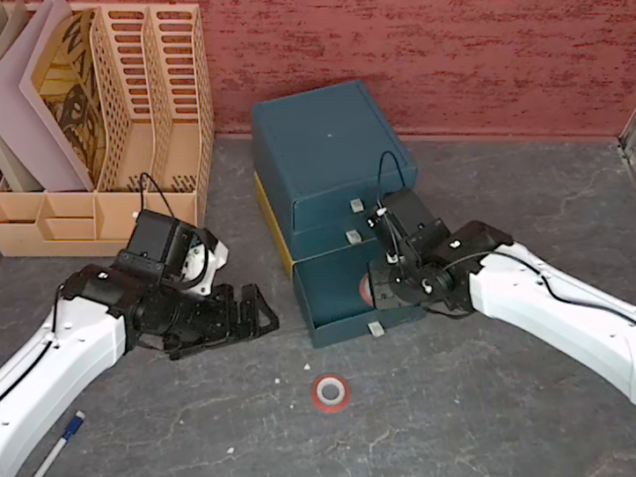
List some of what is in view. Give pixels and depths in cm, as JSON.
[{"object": "teal drawer cabinet", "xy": [323, 158], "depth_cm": 90.4}, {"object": "pink folder", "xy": [37, 161], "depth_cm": 100.7}, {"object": "beige folder", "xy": [11, 177], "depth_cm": 101.0}, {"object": "beige plastic file organizer", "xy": [142, 150], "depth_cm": 119.3}]
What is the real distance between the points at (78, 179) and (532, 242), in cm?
76.3
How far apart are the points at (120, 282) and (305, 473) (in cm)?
41.3
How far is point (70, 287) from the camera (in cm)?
58.8
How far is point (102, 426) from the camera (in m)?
0.882
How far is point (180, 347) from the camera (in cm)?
71.9
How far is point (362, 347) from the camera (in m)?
0.961
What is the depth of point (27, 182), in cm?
101.7
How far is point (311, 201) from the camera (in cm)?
85.4
